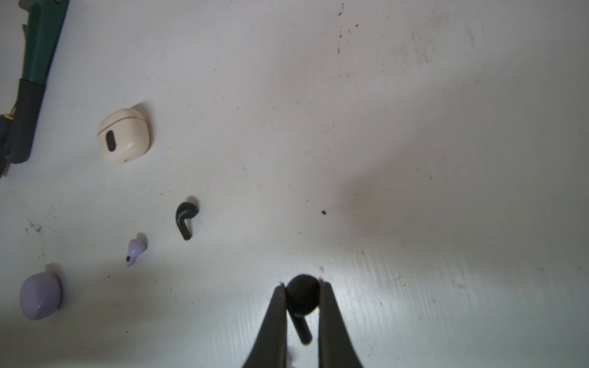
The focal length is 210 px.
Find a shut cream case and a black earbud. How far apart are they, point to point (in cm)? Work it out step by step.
Shut cream case: pixel (125, 136), depth ≈ 19.3 cm
Black earbud: pixel (183, 215), depth ≈ 18.1 cm
Offset across the image ≈ 9.2 cm
Depth offset = 19.3 − 18.1 = 1.2 cm
Distance = √(offset across the image² + depth offset²) = √(9.2² + 1.2²) = 9.3 cm
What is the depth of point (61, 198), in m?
0.26
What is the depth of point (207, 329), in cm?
18.2
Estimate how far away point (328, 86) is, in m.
0.15
